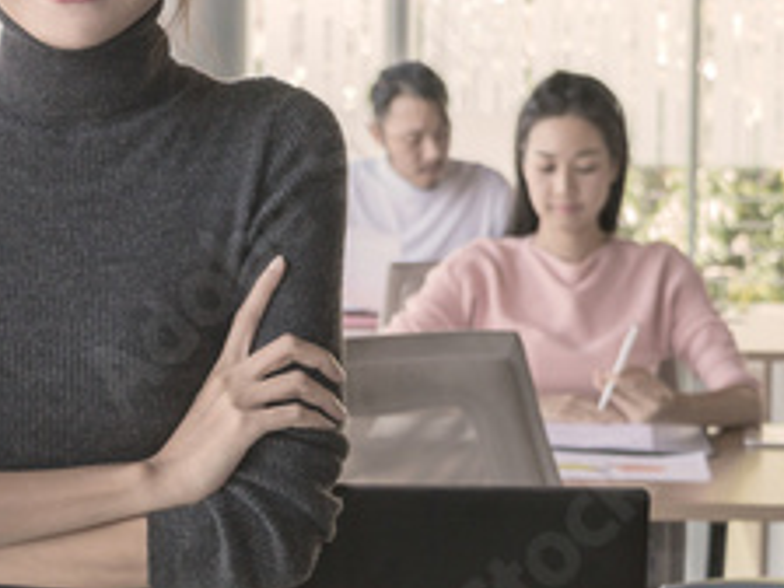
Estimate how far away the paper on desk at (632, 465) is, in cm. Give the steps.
Opposite edges: (557, 467), (709, 467)
Real size ≈ 27.1 cm
Size in pixels = 709 − 557 = 152 px
Focal length ≈ 2420 px
Depth = focal length × real size / size in pixels = 2420 × 27.1 / 152 = 431.5 cm
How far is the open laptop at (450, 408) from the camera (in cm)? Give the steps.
Opposite edges: (341, 480), (559, 479)
Real size ≈ 28.4 cm
Size in pixels = √((559 − 341)² + (480 − 479)²) = 218 px
Depth = focal length × real size / size in pixels = 2420 × 28.4 / 218 = 315.3 cm
